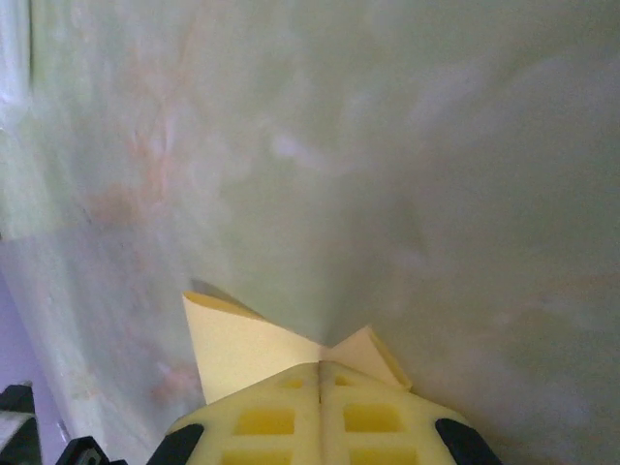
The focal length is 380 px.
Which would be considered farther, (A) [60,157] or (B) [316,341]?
(A) [60,157]

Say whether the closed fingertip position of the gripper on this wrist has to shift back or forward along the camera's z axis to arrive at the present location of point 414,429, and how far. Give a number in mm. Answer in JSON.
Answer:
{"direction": "back", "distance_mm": 32}

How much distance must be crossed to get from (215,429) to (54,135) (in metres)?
0.186

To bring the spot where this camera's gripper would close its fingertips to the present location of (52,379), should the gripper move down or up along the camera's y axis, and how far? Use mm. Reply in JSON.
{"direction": "down", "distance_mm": 166}

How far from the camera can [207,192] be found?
4.18 inches

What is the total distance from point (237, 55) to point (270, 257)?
47mm

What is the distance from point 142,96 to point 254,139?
0.171 ft

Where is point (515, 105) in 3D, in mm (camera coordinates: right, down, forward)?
(27, -17, 50)

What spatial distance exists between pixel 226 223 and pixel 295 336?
0.036m

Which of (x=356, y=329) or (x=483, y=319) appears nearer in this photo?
(x=483, y=319)

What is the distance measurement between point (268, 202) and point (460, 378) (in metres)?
0.055

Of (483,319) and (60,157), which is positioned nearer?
(483,319)

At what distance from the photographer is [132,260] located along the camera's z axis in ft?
0.536

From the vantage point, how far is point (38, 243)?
0.294 m

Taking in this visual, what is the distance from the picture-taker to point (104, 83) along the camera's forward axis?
131 mm

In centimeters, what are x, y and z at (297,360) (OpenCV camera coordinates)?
(-0.4, 3.4, 10.0)

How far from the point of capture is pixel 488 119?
0.172 feet

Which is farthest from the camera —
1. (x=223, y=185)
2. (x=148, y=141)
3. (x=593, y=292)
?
(x=148, y=141)

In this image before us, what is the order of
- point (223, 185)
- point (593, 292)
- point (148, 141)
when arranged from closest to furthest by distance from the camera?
1. point (593, 292)
2. point (223, 185)
3. point (148, 141)

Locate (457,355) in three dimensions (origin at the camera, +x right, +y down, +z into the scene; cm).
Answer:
(2.6, 2.2, 6.7)

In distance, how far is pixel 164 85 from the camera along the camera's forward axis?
0.346ft

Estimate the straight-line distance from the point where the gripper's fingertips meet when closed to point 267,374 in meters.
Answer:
0.026

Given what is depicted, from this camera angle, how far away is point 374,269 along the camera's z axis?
7.4 cm

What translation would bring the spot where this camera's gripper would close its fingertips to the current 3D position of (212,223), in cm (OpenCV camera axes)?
(-3.1, -3.9, 1.7)

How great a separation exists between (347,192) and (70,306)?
0.293m

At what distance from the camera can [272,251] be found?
0.095m

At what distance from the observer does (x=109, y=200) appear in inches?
6.29
